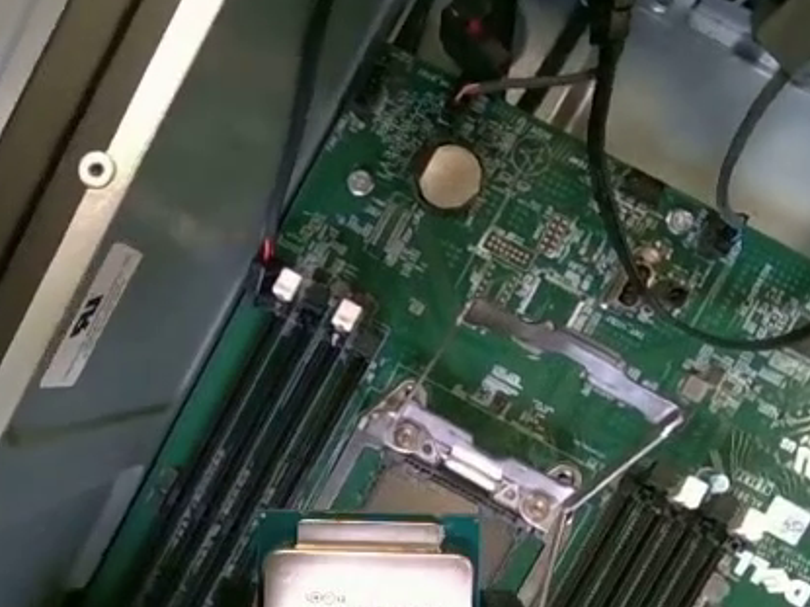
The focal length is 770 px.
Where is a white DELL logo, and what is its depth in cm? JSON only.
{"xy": [771, 578], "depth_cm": 24.0}
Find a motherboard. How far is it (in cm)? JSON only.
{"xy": [438, 203], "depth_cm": 24.3}
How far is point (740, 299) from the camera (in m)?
0.24
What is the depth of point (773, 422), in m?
0.24
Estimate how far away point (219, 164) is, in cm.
17.0
